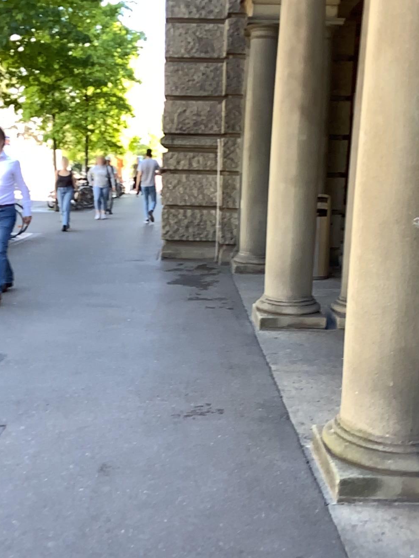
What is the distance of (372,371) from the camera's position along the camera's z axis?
285 cm

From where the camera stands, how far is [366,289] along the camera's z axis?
2.82m

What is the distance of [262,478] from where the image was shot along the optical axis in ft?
9.84

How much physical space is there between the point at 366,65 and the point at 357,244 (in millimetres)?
731

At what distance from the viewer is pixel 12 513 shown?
8.84 feet

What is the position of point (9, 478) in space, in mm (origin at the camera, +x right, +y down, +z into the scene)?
(-916, 915, 3002)

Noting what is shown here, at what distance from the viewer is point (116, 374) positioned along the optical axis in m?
4.51

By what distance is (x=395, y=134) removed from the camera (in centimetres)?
271

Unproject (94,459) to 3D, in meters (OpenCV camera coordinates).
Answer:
(-0.56, 0.88, 3.21)

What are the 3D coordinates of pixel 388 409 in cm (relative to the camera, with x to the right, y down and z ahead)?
(77, 56, 286)

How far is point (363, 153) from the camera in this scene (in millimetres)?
2739

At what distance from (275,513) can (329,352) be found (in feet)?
7.76

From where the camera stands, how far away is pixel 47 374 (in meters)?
4.51

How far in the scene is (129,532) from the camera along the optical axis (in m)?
2.56
